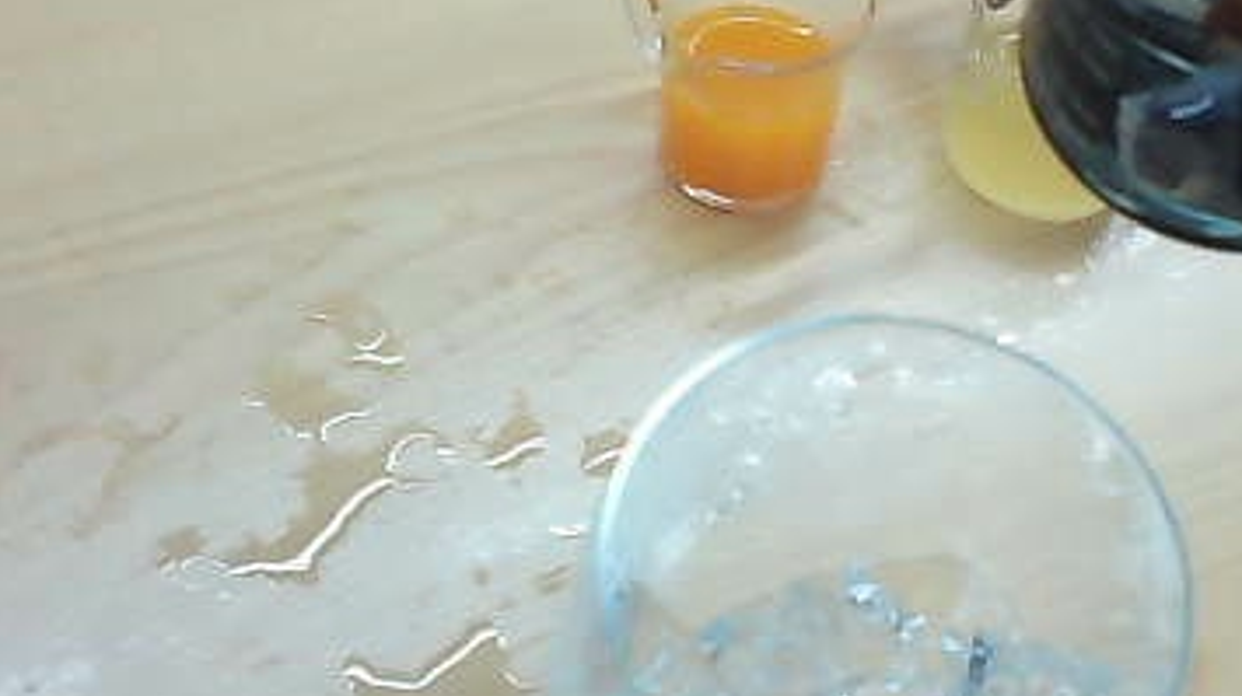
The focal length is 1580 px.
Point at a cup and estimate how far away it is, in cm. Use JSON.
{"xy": [746, 12], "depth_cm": 44.1}
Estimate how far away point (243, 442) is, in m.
0.39
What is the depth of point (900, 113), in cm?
48.3
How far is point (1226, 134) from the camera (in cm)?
15.1
